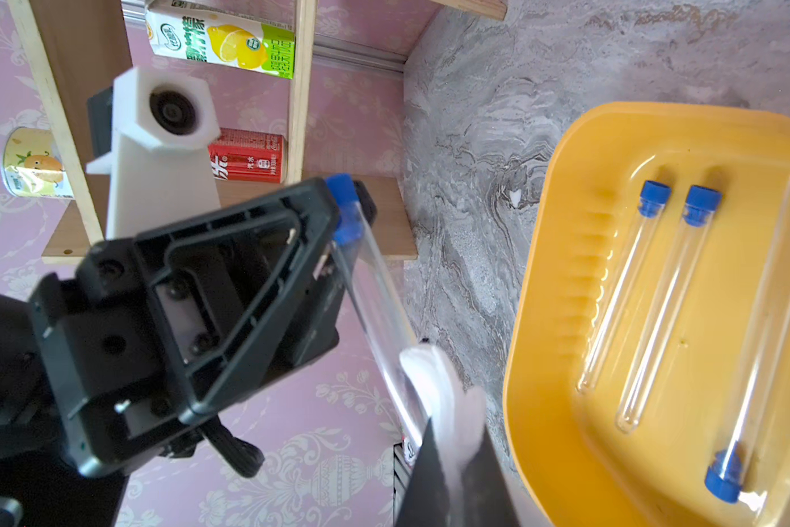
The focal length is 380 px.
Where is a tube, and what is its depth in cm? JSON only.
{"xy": [701, 204], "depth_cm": 21.1}
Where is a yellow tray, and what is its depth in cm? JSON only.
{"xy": [617, 488], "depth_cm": 26.1}
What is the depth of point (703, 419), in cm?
21.8
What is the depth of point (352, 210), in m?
0.131
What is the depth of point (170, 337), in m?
0.133
